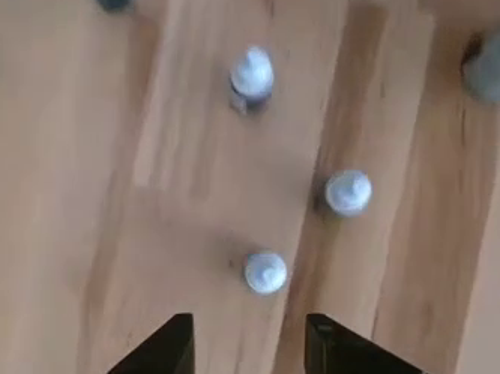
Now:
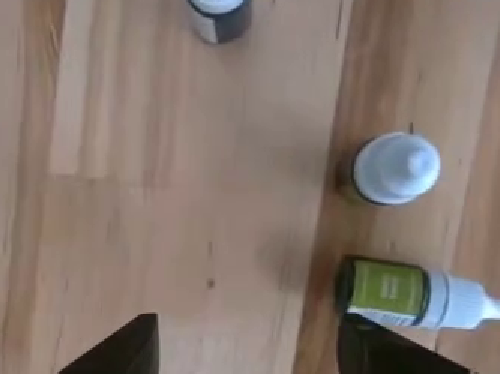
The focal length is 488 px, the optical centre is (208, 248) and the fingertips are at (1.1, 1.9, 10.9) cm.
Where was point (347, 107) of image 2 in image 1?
[323, 157]
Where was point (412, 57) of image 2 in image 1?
[363, 131]
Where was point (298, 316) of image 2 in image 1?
[286, 290]
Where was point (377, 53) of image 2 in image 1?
[343, 129]
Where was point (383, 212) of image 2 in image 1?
[344, 222]
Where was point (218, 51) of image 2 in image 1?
[245, 121]
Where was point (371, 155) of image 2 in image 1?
[334, 182]
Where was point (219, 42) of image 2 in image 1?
[247, 116]
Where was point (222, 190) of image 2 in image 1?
[242, 203]
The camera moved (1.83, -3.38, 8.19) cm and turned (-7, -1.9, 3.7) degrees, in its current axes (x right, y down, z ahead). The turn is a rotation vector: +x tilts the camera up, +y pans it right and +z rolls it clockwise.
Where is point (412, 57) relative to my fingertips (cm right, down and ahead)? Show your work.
In image 1: (363, 131)
Lens distortion: small
Corrected for the turn = (363, 131) rotated by (7, 1.9, -3.7) degrees = (377, 53)
Disparity in x = 377 - 412 = -35 px
Pixels from centre = 377 - 208 = 169 px
Depth = (focal length · move right - pixels from centre · move ahead) / disparity = (488 · 1.83 - 169 · 8.19) / (-35) = (893.04 - 1384.11) / (-35) = -491.07 / (-35) = 14.0 cm
Right of the camera = (x - centre x) · depth / focal length = (412 - 208) · 14.0 / 488 = 5.9 cm
Down from the camera = (y - centre y) · depth / focal length = (57 - 248) · 14.0 / 488 = -5.5 cm
From the fingertips = (right, down, depth) - fingertips = (5.9, -5.5, 14.0) - (1.1, 1.9, 10.9) = (4.8, -7.4, 3.1) cm
Between the fingers? no
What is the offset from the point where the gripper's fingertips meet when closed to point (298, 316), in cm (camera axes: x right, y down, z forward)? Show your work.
In image 1: (286, 290)
Lens distortion: small
Corrected for the turn = (286, 290) rotated by (7, 1.9, -3.7) degrees = (303, 225)
Disparity in y = 225 - 316 = -91 px
Pixels from centre = 225 - 248 = -23 px
Depth = (focal length · move down - pixels from centre · move ahead) / disparity = (488 · (-3.38) - (-23) · 8.19) / (-91) = (-1649.44 - (-188.37)) / (-91) = -1461.07 / (-91) = 16.1 cm
Right of the camera = (x - centre x) · depth / focal length = (298 - 208) · 16.1 / 488 = 3.0 cm
Down from the camera = (y - centre y) · depth / focal length = (316 - 248) · 16.1 / 488 = 2.2 cm
From the fingertips = (right, down, depth) - fingertips = (3.0, 2.2, 16.1) - (1.1, 1.9, 10.9) = (1.9, 0.3, 5.2) cm
Between the fingers? no
